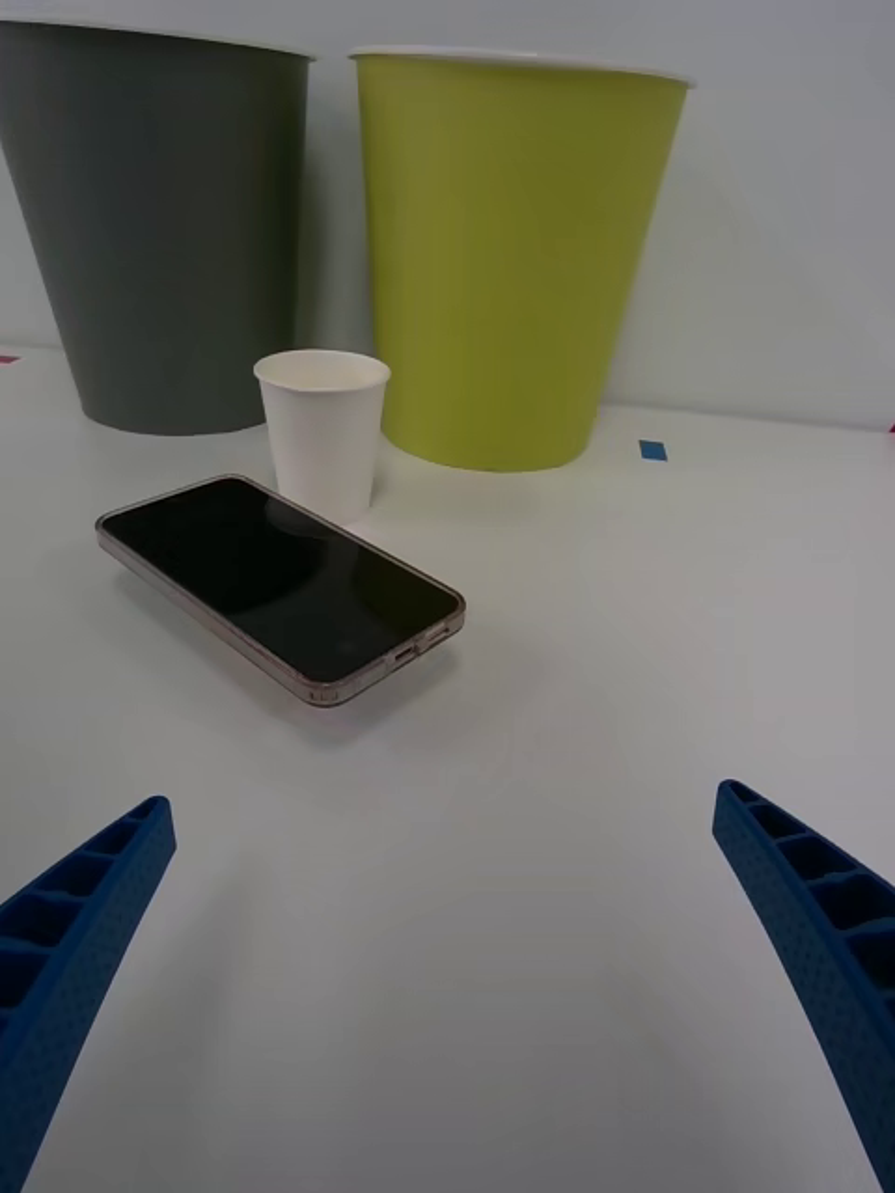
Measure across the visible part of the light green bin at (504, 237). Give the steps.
True size ~ 22.6 cm
Opposite edges: (495, 468), (523, 57)
Size in pixels = sqrt((523 - 495)**2 + (468 - 57)**2) = 412 px
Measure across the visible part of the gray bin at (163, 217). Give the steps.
True size ~ 22.9 cm
Opposite edges: (133, 430), (155, 33)
Size in pixels = sqrt((155 - 133)**2 + (430 - 33)**2) = 398 px
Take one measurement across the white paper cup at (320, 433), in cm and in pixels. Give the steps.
True size ~ 5.8 cm
Opposite edges: (270, 426), (377, 442)
Size in pixels = sqrt((377 - 270)**2 + (442 - 426)**2) = 108 px
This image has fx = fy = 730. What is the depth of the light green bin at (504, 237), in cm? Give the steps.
Depth = focal length * true size / size in pixels = 730 * 22.6 / 412 = 40.0 cm
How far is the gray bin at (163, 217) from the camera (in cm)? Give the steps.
Depth = focal length * true size / size in pixels = 730 * 22.9 / 398 = 42.0 cm
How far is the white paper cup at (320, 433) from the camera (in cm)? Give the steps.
Depth = focal length * true size / size in pixels = 730 * 5.8 / 108 = 39.2 cm
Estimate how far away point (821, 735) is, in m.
0.30
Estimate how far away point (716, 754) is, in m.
0.28
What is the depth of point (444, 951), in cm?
20.9
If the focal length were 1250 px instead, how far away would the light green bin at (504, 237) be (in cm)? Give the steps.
Depth = focal length * true size / size in pixels = 1250 * 22.6 / 412 = 68.6 cm
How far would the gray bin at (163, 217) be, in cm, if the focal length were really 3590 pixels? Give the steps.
Depth = focal length * true size / size in pixels = 3590 * 22.9 / 398 = 206.6 cm
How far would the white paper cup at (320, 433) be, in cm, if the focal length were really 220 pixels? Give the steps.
Depth = focal length * true size / size in pixels = 220 * 5.8 / 108 = 11.8 cm
